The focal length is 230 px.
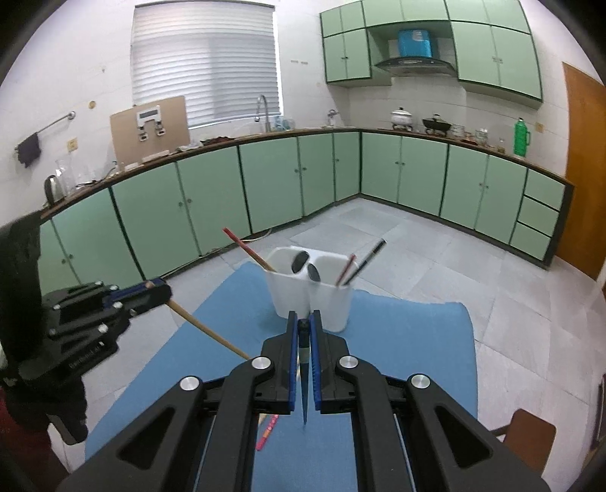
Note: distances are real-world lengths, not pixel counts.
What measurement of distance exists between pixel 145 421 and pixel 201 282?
1453mm

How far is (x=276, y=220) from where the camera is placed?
1834 mm

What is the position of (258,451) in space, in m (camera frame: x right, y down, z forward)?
(-0.060, 0.262, 0.227)

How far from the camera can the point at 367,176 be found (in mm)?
2311

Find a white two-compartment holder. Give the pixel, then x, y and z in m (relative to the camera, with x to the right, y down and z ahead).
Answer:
(310, 298), at (0.012, 0.067, 0.377)

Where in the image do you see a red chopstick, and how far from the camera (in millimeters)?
(266, 432), 253 millimeters

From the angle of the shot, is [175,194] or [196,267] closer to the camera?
[175,194]

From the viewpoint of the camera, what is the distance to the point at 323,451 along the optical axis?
0.226 meters

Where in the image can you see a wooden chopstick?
[207,331]

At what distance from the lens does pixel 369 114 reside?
2415mm

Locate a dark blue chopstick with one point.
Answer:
(303, 382)

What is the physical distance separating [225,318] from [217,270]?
1.095 metres

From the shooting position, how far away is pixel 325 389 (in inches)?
2.68

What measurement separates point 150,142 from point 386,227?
1898 mm

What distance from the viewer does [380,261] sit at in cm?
144.1

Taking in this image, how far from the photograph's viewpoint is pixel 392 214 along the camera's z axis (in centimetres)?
208.0

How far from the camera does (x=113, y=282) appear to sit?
1.113 metres

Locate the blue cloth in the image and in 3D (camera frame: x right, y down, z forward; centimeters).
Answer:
(398, 359), at (15.9, 17.1, 33.9)

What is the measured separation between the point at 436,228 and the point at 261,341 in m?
1.925

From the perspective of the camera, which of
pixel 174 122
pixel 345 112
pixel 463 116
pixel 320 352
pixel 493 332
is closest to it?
pixel 320 352

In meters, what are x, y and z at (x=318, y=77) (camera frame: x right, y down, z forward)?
(0.181, -2.073, 2.071)

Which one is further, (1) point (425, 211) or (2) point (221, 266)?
(1) point (425, 211)

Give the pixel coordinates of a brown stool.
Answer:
[530,435]
